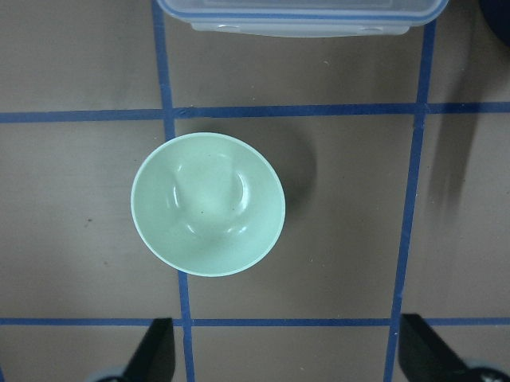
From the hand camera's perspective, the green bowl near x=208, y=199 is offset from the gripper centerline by 1.2 inches up.
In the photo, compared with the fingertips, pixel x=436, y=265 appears higher.
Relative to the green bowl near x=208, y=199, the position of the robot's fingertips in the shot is lower.
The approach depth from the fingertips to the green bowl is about 8.6 inches.
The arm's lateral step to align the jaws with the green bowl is 2.4 inches left.
